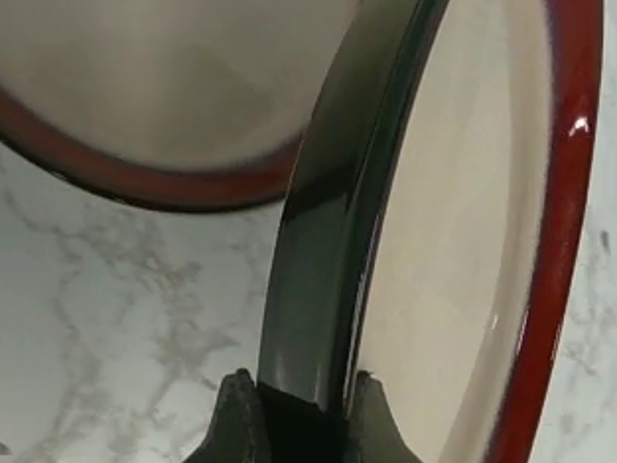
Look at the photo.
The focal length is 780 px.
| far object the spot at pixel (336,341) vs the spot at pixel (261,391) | spot at pixel (261,391) |
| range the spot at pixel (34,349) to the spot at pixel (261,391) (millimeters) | 157 |
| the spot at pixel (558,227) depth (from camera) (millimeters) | 273 |
